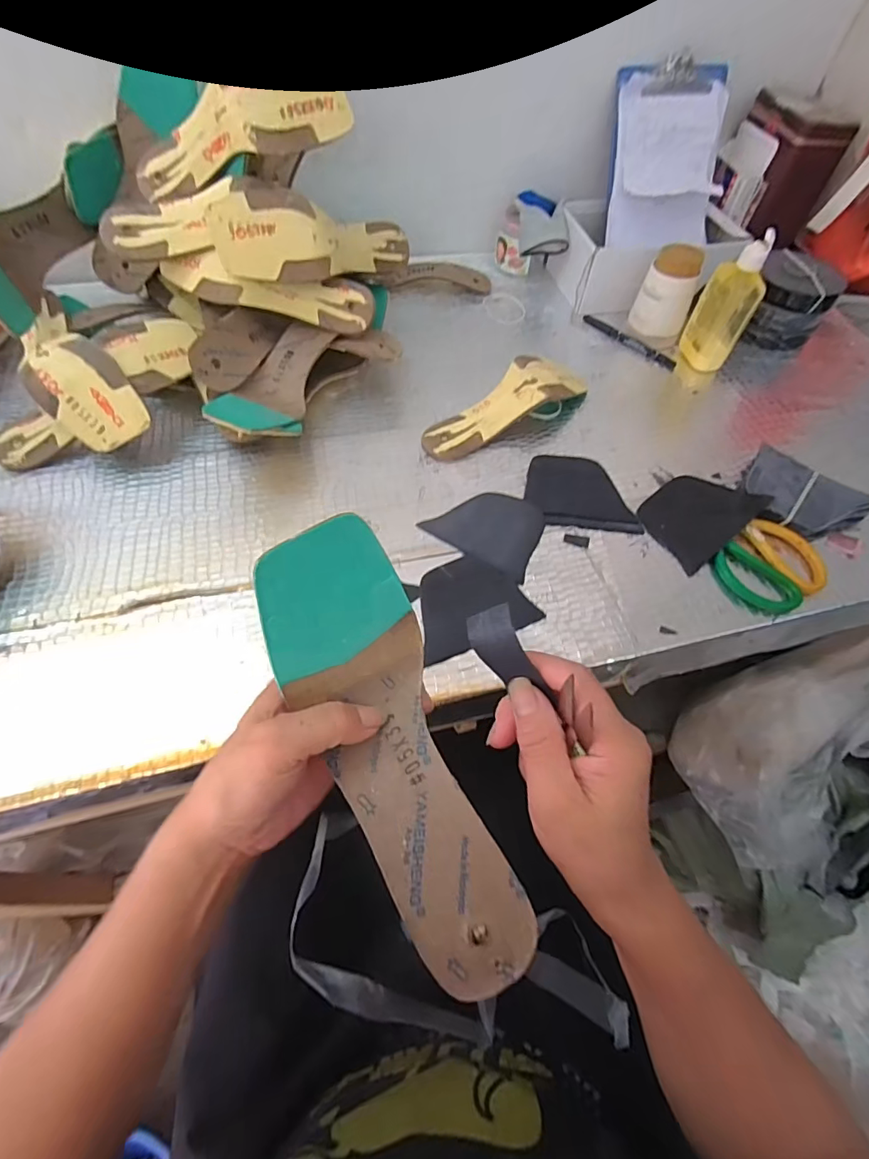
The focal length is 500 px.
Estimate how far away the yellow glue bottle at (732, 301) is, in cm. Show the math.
Edge pixels: (772, 228), (690, 369)
Physical span ~ 20.0 cm
Apparent span = sqrt((772 - 690)**2 + (369 - 228)**2) = 163 px
Depth = focal length * physical span / apparent span = 500 * 20.0 / 163 = 61.3 cm
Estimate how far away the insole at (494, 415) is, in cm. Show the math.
Edge pixels: (432, 459), (563, 369)
Physical span ~ 18.2 cm
Apparent span = sqrt((563 - 432)**2 + (459 - 369)**2) = 159 px
Depth = focal length * physical span / apparent span = 500 * 18.2 / 159 = 57.2 cm
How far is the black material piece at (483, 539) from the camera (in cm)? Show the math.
Edge pixels: (419, 522), (524, 579)
Physical span ~ 12.0 cm
Apparent span = sqrt((524 - 419)**2 + (579 - 522)**2) = 119 px
Depth = focal length * physical span / apparent span = 500 * 12.0 / 119 = 50.4 cm
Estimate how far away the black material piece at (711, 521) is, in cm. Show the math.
Edge pixels: (684, 571), (766, 496)
Physical span ~ 11.4 cm
Apparent span = sqrt((766 - 684)**2 + (571 - 496)**2) = 111 px
Depth = focal length * physical span / apparent span = 500 * 11.4 / 111 = 51.4 cm
